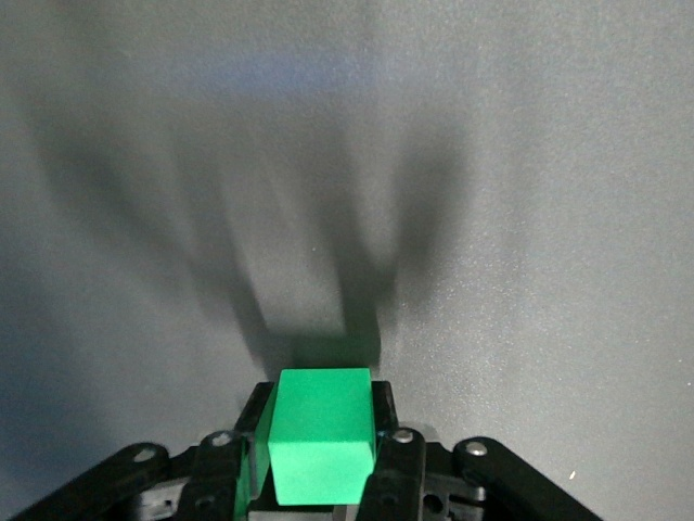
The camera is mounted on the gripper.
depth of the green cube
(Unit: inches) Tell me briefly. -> Maybe 5.2 inches.
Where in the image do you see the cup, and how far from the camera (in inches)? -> I can't spot any cup.
